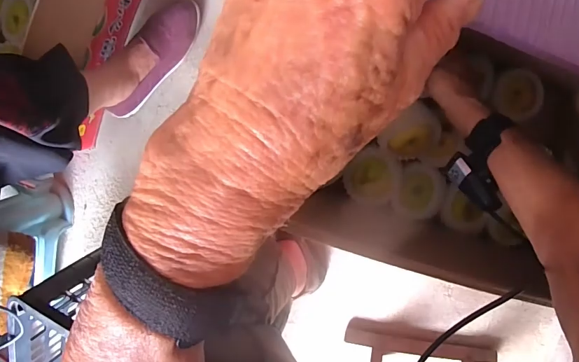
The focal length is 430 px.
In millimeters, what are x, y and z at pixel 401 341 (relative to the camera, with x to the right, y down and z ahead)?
(175, 264, 651)

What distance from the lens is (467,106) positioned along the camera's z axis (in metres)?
0.403

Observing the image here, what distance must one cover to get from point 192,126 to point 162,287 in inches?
2.10

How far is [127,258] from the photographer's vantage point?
14.2 cm

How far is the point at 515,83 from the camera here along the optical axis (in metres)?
0.530

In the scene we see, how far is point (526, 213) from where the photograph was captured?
0.318m

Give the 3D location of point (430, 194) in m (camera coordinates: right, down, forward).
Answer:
(0.195, 0.020, 0.574)

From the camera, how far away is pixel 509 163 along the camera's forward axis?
1.122ft

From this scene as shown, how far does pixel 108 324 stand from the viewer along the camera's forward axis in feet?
0.494

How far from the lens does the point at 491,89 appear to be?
0.539 meters

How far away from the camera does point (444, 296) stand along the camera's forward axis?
659mm

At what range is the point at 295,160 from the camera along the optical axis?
129 millimetres

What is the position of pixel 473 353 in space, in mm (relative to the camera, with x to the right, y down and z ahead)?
(295, 292, 626)
